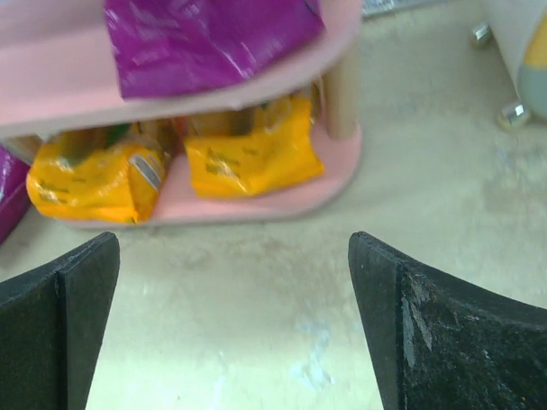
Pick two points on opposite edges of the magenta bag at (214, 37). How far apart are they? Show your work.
Actual span: about 12.0 cm
Edges: (111, 37), (315, 37)
Span in pixels = 315 - 111 = 204 px
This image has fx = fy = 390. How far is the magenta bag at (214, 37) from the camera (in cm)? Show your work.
Depth = focal length * actual span / span in pixels = 390 * 12.0 / 204 = 22.9 cm
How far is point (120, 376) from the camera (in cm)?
36.9
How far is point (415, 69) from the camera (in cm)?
46.3
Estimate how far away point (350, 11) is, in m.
0.25
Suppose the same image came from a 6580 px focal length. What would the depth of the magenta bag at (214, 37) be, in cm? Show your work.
Depth = focal length * actual span / span in pixels = 6580 * 12.0 / 204 = 387.1 cm
